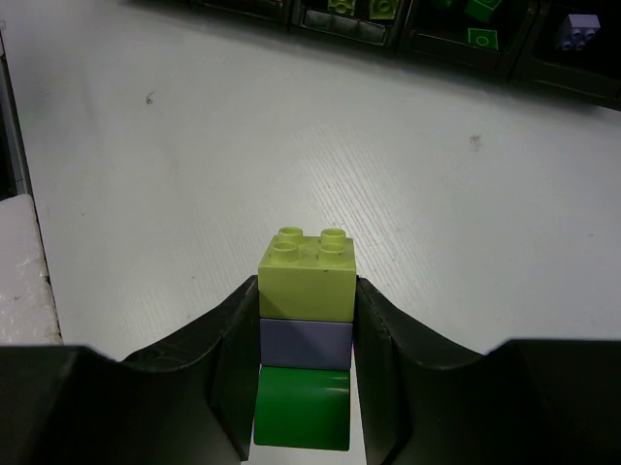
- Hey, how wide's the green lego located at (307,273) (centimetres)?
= 3.1
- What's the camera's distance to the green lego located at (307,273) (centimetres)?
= 12.2
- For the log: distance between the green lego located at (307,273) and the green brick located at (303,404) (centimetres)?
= 4.3
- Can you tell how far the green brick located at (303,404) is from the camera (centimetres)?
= 12.5
